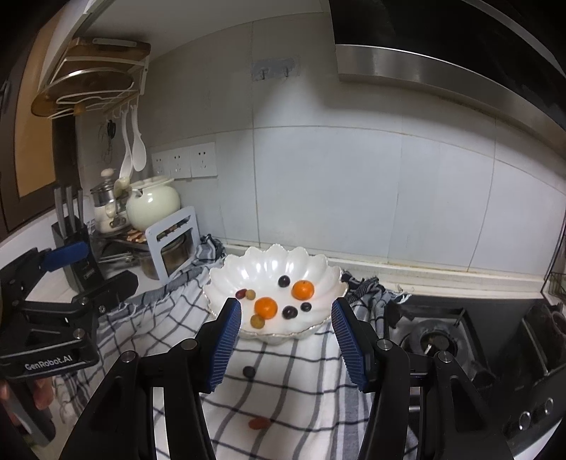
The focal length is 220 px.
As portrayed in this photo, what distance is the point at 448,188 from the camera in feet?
1.258

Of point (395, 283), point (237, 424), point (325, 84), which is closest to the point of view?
point (237, 424)

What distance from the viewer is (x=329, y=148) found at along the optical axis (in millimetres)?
431

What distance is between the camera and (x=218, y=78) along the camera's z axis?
40.9cm

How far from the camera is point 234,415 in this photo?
0.234 meters

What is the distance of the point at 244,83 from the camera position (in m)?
0.404

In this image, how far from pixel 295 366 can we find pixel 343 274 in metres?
0.263

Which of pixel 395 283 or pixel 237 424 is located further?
pixel 395 283

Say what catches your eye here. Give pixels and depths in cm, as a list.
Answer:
- white scalloped bowl (318, 272): 49.9 cm
- small red fruit (259, 422): 21.9 cm
- dark grape (248, 372): 29.9 cm
- gas hob (435, 340): 27.4 cm
- checked cloth (294, 396): 26.6 cm

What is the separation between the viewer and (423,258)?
473 mm

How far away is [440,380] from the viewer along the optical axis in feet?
0.162

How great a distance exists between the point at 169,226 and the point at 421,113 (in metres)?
0.631

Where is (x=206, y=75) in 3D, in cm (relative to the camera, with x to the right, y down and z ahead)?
(-20.7, -43.3, 41.0)

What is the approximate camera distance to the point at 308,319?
1.324ft

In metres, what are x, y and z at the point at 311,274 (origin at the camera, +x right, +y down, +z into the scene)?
(0.059, 0.074, 0.509)

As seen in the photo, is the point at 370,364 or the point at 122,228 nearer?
the point at 370,364

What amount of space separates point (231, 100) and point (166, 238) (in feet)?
1.214

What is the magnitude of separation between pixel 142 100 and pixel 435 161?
2.769 feet
